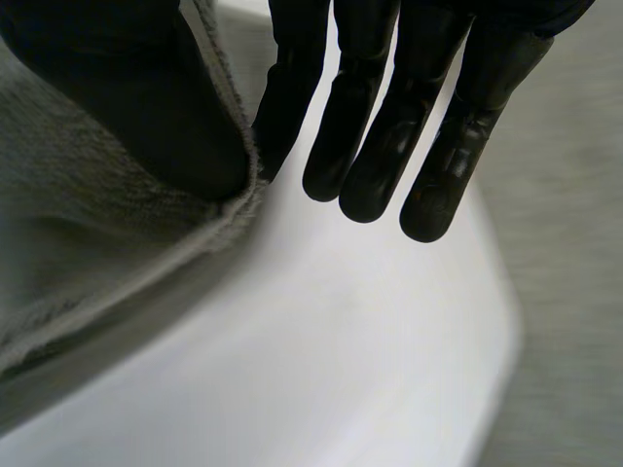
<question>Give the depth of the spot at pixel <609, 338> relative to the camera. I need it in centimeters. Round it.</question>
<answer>about 55 cm</answer>
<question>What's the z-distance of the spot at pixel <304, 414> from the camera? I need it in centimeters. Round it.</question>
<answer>about 26 cm</answer>
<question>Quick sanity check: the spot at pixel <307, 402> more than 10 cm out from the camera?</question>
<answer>yes</answer>
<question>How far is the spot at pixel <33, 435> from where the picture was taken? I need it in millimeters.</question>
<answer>about 162 mm</answer>
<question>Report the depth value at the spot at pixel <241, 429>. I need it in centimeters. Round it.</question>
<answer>about 23 cm</answer>
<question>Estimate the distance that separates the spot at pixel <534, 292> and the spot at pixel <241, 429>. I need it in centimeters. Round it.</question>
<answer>about 54 cm</answer>
